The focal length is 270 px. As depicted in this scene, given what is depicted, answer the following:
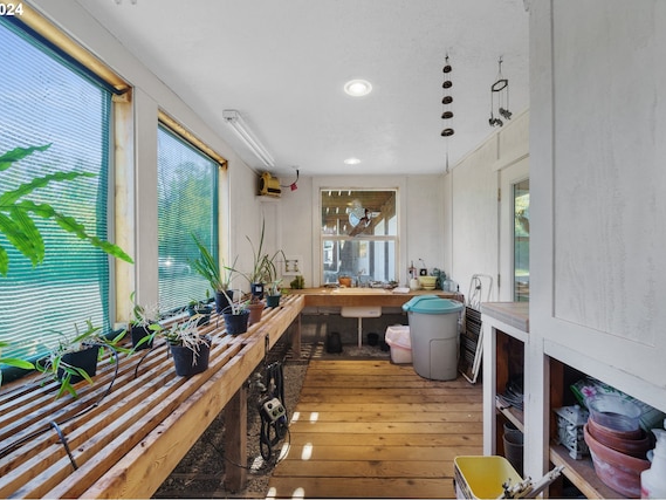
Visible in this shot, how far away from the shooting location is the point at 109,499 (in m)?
0.63

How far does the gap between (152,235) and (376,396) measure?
2241 mm

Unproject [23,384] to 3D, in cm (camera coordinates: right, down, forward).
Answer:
(-116, 51, 109)

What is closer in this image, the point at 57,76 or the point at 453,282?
the point at 57,76

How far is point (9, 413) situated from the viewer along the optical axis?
0.88 metres

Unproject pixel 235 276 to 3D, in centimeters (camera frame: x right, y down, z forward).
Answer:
(-106, 30, 310)

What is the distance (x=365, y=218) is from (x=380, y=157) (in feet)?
3.49

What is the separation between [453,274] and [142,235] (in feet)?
11.4

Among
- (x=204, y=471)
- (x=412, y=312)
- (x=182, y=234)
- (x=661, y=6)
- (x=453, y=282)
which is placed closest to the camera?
(x=661, y=6)

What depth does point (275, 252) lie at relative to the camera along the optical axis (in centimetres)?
418

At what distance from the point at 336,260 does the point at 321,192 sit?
1066 millimetres

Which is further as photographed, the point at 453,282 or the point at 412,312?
the point at 453,282

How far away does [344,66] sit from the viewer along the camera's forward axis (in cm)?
165

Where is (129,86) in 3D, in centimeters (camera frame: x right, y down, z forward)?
(-114, -93, 160)

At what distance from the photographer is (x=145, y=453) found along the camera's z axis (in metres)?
0.74

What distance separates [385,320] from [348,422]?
2.09 metres

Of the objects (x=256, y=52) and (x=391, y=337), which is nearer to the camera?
(x=256, y=52)

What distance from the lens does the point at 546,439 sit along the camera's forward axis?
923 millimetres

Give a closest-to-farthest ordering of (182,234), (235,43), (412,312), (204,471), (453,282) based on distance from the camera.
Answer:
1. (235,43)
2. (204,471)
3. (182,234)
4. (412,312)
5. (453,282)

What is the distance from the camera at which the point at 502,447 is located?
4.55 ft

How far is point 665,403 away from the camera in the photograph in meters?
0.56

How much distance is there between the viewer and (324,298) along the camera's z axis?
3.59m

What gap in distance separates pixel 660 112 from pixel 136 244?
6.97 ft
